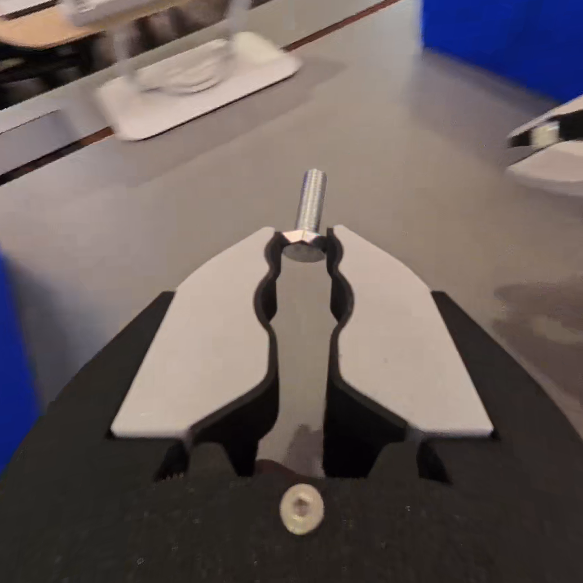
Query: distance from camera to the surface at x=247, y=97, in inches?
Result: 15.7 in
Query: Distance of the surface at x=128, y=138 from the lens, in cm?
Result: 38.4 cm
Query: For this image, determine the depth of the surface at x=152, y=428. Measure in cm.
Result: 6.7 cm
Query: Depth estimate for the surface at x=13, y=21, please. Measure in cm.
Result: 26.1 cm
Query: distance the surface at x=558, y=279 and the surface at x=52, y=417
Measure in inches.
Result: 10.5 in
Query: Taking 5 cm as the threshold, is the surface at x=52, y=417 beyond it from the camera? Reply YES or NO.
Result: YES
